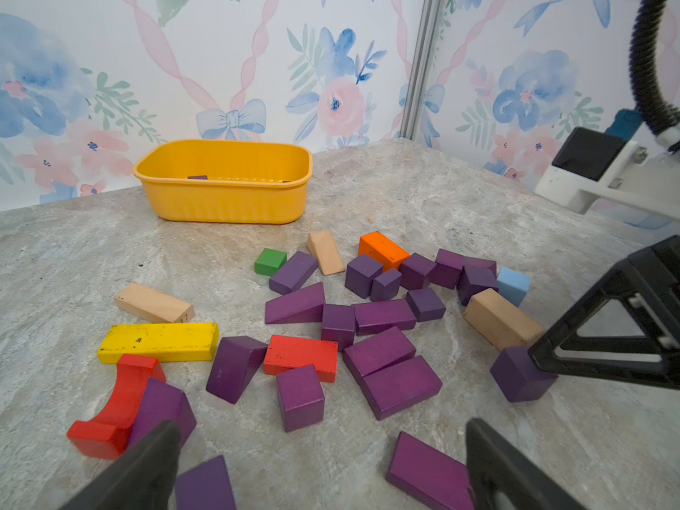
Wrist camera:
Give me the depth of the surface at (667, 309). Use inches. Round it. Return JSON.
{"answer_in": 6}

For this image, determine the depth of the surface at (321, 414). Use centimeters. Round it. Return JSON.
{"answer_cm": 21}

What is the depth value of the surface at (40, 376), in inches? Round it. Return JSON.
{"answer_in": 9}

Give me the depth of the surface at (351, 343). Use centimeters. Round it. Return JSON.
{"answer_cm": 26}

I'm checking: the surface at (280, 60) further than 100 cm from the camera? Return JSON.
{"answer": false}

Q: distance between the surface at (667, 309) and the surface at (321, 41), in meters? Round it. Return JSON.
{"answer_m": 0.67}

